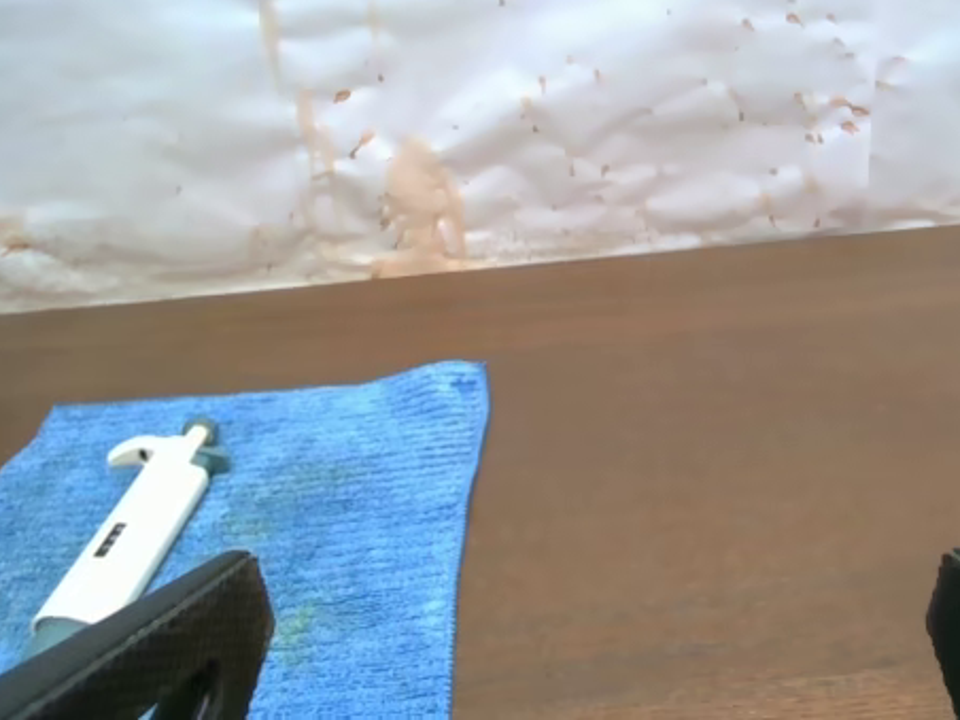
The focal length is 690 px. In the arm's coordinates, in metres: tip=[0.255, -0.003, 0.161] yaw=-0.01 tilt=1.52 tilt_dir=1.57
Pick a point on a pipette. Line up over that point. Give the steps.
Pipette: at (130, 538)
Where the gripper would land: below the image
Error right in the image ≈ -0.234 m
Error up in the image ≈ 0.153 m
Image right, in the arm's axes = (cos(yaw), sin(yaw)) = (cos(-0.01), sin(-0.01)) = (1.000, -0.010)
Image up, in the arm's axes = (-sin(yaw), cos(yaw)) = (0.010, 1.000)
Move = error right × image right + error up × image up = -0.234 × (1.000, -0.010) + 0.153 × (0.010, 1.000) = (-0.232, 0.155) m
New position = tip + move = (0.255, -0.003) + (-0.232, 0.155) = (0.023, 0.152) m
Length of the move = √((-0.232)² + 0.155²) = 0.279 m
Lined up already (within 0.02 m)? 0.279 ≥ 0.02, so no
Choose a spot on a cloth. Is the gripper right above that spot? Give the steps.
Cloth: at (355, 508)
Where the gripper would land: below the image
Error right in the image ≈ -0.143 m
Error up in the image ≈ 0.194 m
Image right, in the arm's axes = (cos(yaw), sin(yaw)) = (cos(-0.01), sin(-0.01)) = (1.000, -0.010)
Image up, in the arm's axes = (-sin(yaw), cos(yaw)) = (0.010, 1.000)
Move = error right × image right + error up × image up = -0.143 × (1.000, -0.010) + 0.194 × (0.010, 1.000) = (-0.141, 0.195) m
New position = tip + move = (0.255, -0.003) + (-0.141, 0.195) = (0.114, 0.192) m
Length of the move = √((-0.141)² + 0.195²) = 0.241 m
Lined up (within 0.02 m)? 0.241 ≥ 0.02, so no
